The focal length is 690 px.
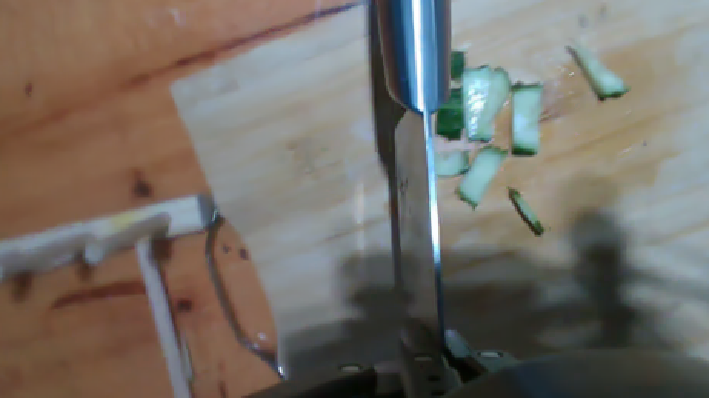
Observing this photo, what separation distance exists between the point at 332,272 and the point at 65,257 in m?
0.151

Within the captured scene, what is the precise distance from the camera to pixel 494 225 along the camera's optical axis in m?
0.369

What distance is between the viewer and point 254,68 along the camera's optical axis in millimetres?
368

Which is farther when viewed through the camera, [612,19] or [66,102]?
[66,102]

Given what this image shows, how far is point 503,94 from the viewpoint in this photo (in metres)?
0.361

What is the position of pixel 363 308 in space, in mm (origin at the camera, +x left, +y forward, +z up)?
(-5, 376, -59)

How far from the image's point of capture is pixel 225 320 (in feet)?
1.299

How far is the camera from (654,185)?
0.363 m

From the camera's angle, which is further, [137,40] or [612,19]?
[137,40]

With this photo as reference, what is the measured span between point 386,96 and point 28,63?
0.679 feet

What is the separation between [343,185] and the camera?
37.1 cm

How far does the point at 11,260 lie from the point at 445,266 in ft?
0.801

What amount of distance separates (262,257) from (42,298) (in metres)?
0.138

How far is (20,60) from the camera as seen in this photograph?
390 millimetres

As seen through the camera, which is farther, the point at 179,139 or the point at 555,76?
the point at 179,139

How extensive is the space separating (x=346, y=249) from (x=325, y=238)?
13 mm

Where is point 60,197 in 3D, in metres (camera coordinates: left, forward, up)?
(0.170, 0.395, 0.001)

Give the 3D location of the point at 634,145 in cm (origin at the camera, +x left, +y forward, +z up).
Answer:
(-14.1, 36.1, 2.7)

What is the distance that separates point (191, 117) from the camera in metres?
0.372

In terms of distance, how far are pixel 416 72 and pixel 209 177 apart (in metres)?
0.203

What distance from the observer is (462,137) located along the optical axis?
365mm
